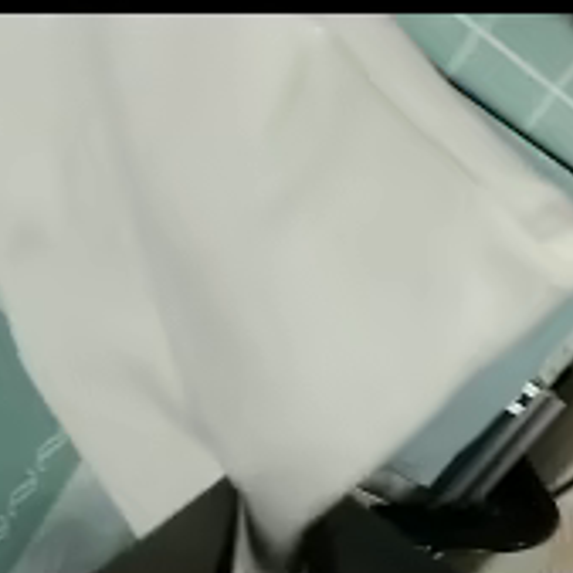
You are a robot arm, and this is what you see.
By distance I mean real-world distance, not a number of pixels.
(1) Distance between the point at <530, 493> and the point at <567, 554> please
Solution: 7cm.
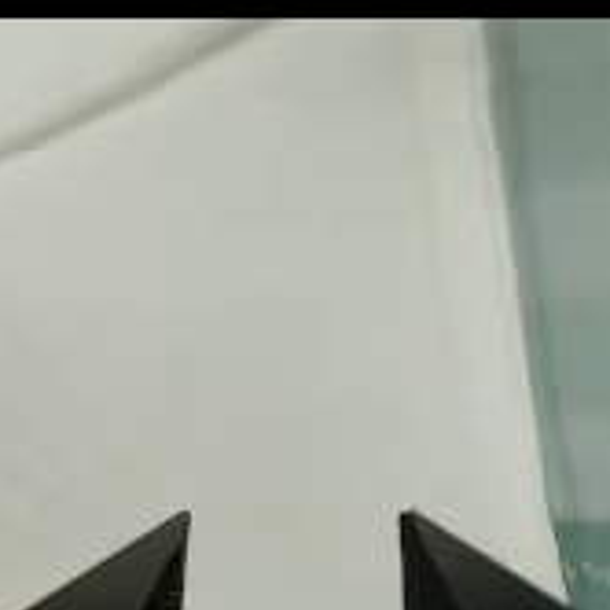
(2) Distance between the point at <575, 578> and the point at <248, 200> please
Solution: 18cm.
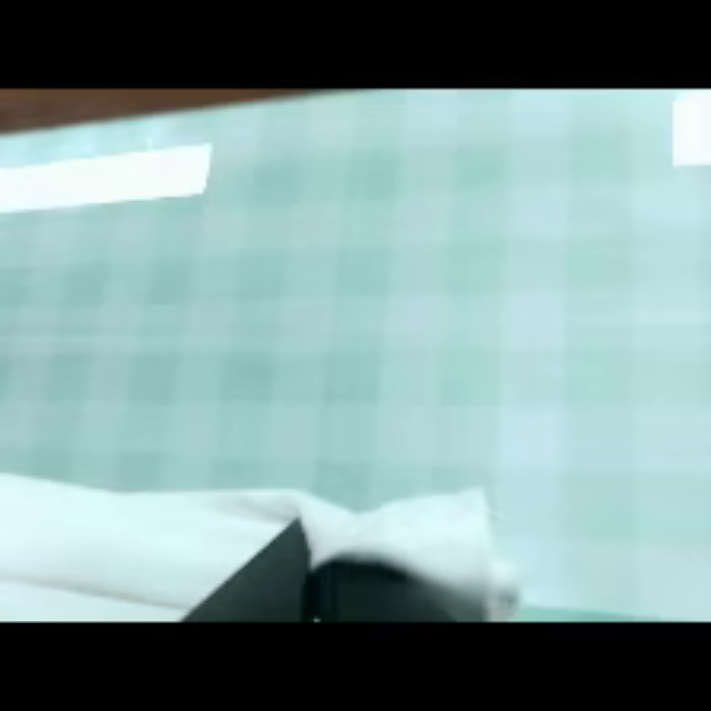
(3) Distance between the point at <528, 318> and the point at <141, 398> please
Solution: 27cm.
